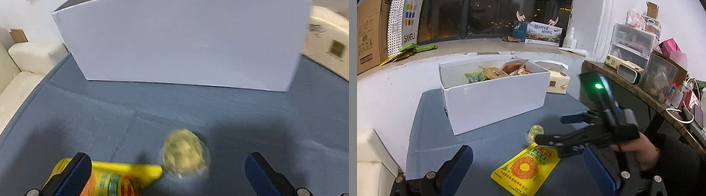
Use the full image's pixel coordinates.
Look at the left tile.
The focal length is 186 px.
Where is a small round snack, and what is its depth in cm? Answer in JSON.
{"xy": [185, 153], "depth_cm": 15.2}
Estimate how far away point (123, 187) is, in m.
0.127
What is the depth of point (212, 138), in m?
0.172
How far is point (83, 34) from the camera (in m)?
0.194
